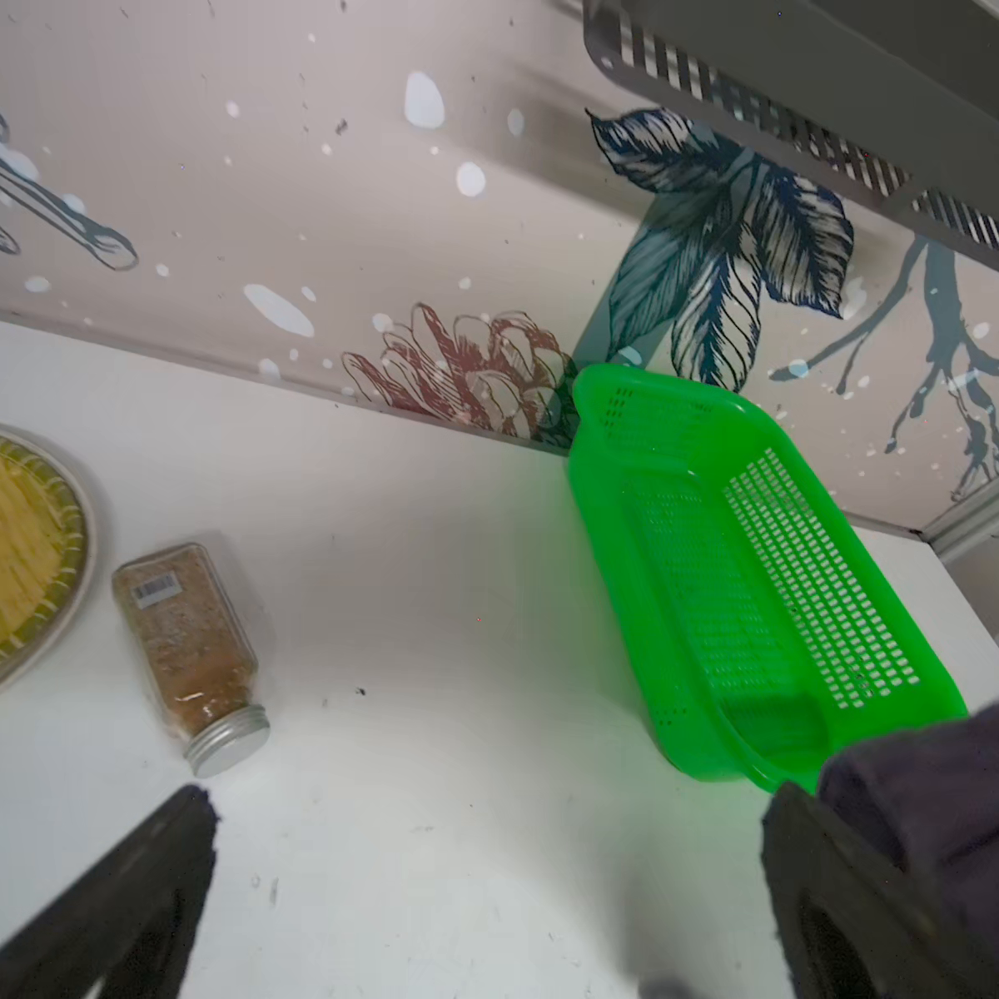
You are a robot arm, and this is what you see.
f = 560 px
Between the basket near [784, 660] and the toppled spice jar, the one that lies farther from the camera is the basket.
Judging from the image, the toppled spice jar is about 4.6 inches long.
